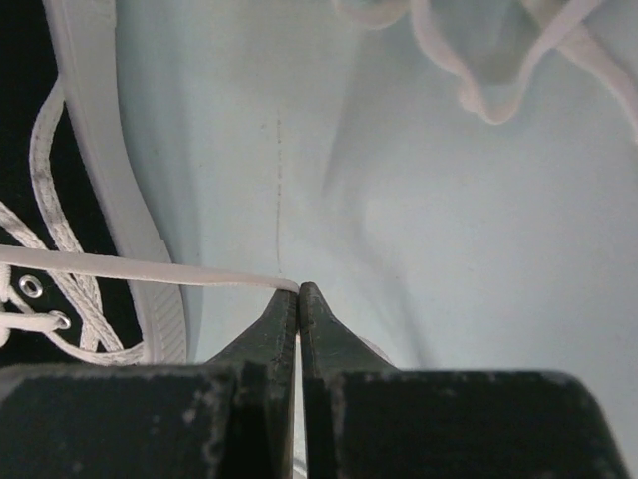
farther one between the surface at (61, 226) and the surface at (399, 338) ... surface at (399, 338)
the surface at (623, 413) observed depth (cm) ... 18.2
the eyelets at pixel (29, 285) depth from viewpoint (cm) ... 14.2
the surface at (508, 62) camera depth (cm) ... 14.5
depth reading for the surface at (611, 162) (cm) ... 15.3
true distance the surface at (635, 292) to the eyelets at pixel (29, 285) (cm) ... 22.1
